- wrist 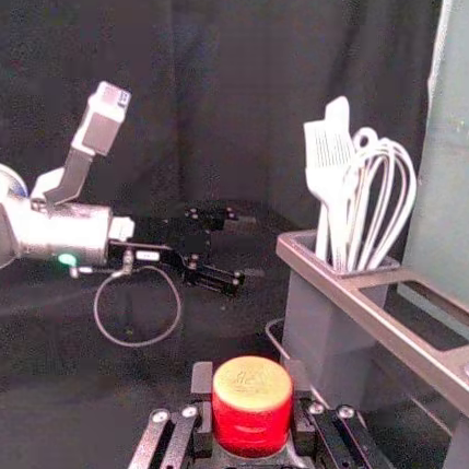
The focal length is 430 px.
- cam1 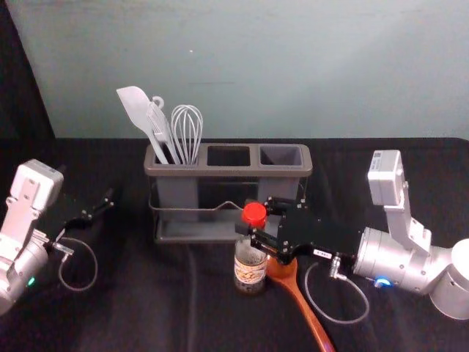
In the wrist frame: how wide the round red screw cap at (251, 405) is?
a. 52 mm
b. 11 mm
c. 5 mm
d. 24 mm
d.

